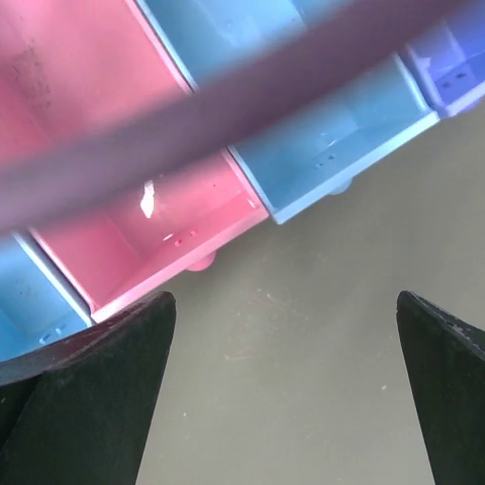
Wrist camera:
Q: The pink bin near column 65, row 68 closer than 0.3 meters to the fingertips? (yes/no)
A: yes
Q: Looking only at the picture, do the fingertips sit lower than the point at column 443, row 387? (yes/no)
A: no
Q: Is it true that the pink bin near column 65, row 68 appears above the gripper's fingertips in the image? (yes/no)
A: yes
